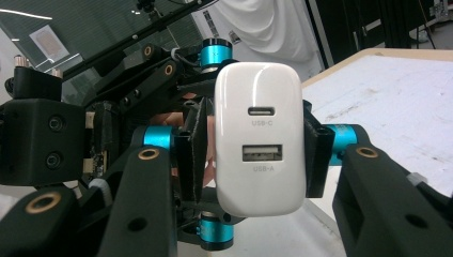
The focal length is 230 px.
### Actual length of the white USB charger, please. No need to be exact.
~6 centimetres.

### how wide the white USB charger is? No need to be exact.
~3 centimetres.

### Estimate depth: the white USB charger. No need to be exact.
~8 centimetres.

